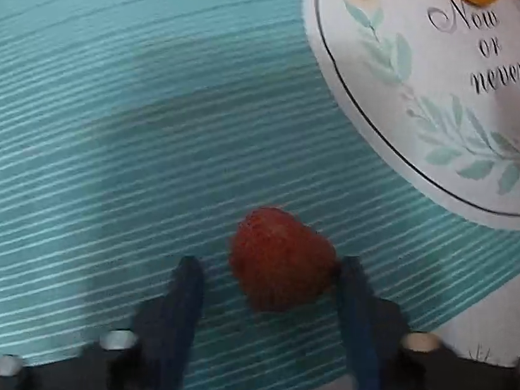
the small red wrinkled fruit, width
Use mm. 28 millimetres
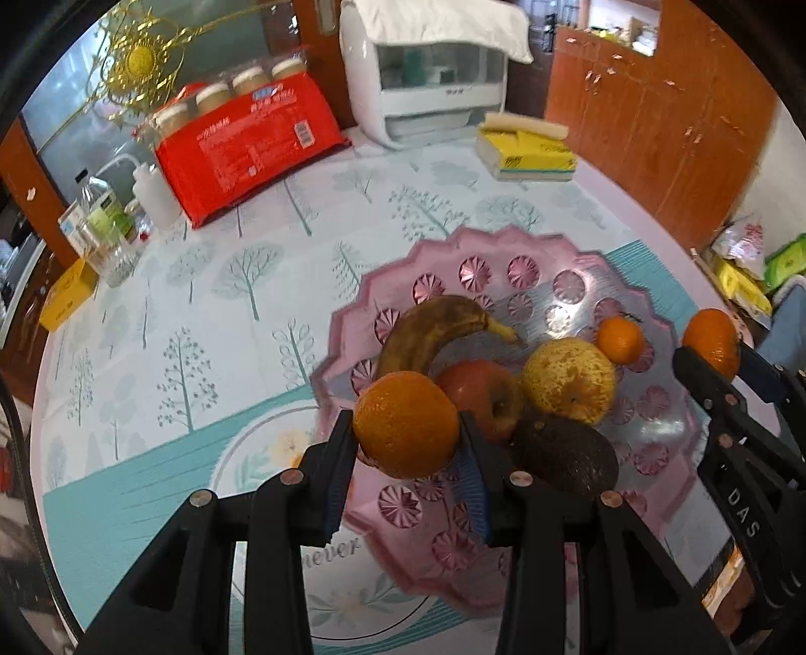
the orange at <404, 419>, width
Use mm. 38 millimetres
